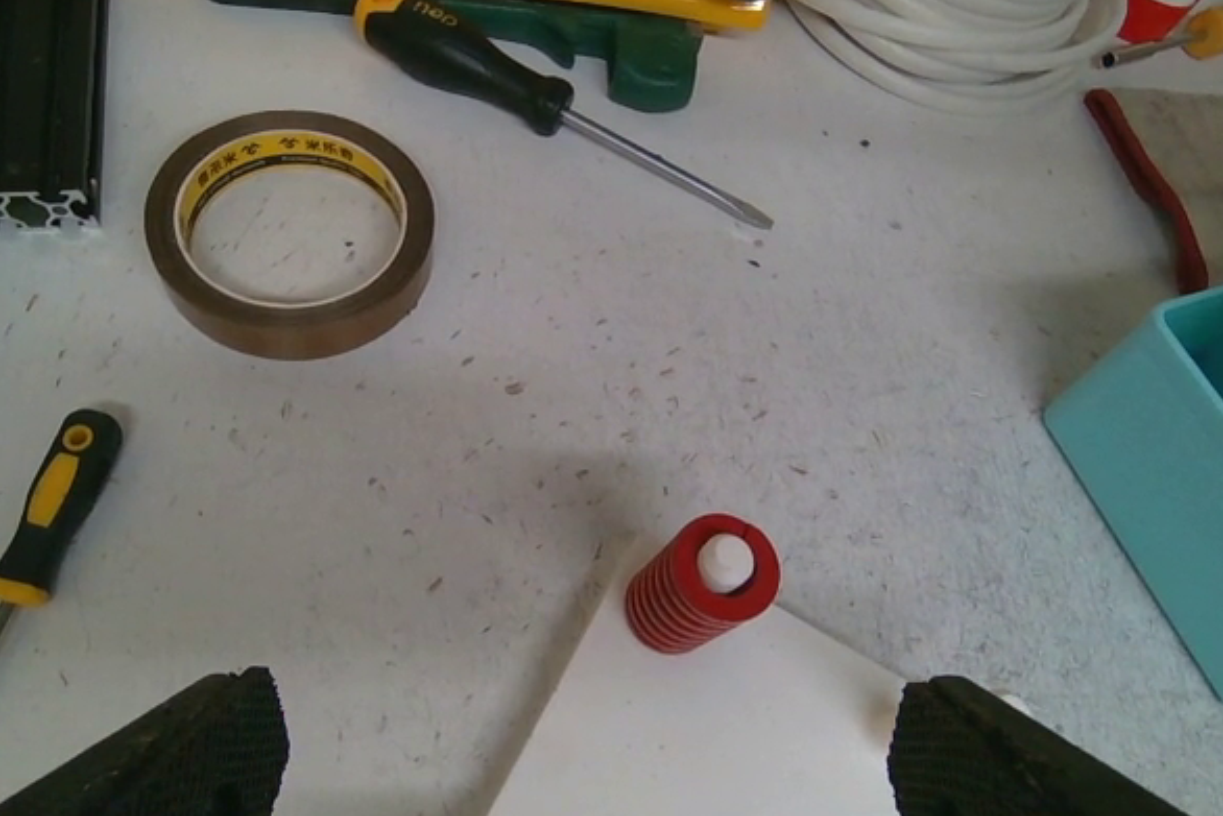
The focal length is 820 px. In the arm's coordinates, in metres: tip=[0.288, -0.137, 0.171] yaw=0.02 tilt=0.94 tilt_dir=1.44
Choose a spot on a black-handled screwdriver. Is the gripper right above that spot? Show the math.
Black-handled screwdriver: at (437, 46)
Where the gripper would land: (492, 804)
Gap right in the picture ≈ -0.040 m
Gap up in the picture ≈ 0.282 m
Picture right, in the arm's axes = (cos(yaw), sin(yaw)) = (cos(0.02), sin(0.02)) = (1.000, 0.020)
Picture up, in the arm's axes = (-sin(yaw), cos(yaw)) = (-0.020, 1.000)
Move = gap right × picture right + gap up × picture up = -0.040 × (1.000, 0.020) + 0.282 × (-0.020, 1.000) = (-0.046, 0.281) m
Goal = tip + move = (0.288, -0.137) + (-0.046, 0.281) = (0.242, 0.144) m
Length of the move = √((-0.046)² + 0.281²) = 0.285 m
Lined up (within 0.02 m)? 0.285 ≥ 0.02, so no
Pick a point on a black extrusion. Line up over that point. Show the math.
Black extrusion: at (9, 15)
Where the gripper would land: (492, 804)
Gap right in the picture ≈ -0.201 m
Gap up in the picture ≈ 0.270 m
Picture right, in the arm's axes = (cos(yaw), sin(yaw)) = (cos(0.02), sin(0.02)) = (1.000, 0.020)
Picture up, in the arm's axes = (-sin(yaw), cos(yaw)) = (-0.020, 1.000)
Move = gap right × picture right + gap up × picture up = -0.201 × (1.000, 0.020) + 0.270 × (-0.020, 1.000) = (-0.206, 0.266) m
Goal = tip + move = (0.288, -0.137) + (-0.206, 0.266) = (0.082, 0.129) m
Length of the move = √((-0.206)² + 0.266²) = 0.336 m
Already lined up (within 0.02 m)? 0.336 ≥ 0.02, so no
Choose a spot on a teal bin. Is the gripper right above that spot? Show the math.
Teal bin: at (1150, 426)
Where the gripper would land: (492, 804)
Gap right in the picture ≈ 0.229 m
Gap up in the picture ≈ 0.123 m
Picture right, in the arm's axes = (cos(yaw), sin(yaw)) = (cos(0.02), sin(0.02)) = (1.000, 0.020)
Picture up, in the arm's axes = (-sin(yaw), cos(yaw)) = (-0.020, 1.000)
Move = gap right × picture right + gap up × picture up = 0.229 × (1.000, 0.020) + 0.123 × (-0.020, 1.000) = (0.227, 0.128) m
Goal = tip + move = (0.288, -0.137) + (0.227, 0.128) = (0.515, -0.009) m
Length of the move = √(0.227² + 0.128²) = 0.261 m
Lined up (within 0.02 m)? 0.261 ≥ 0.02, so no
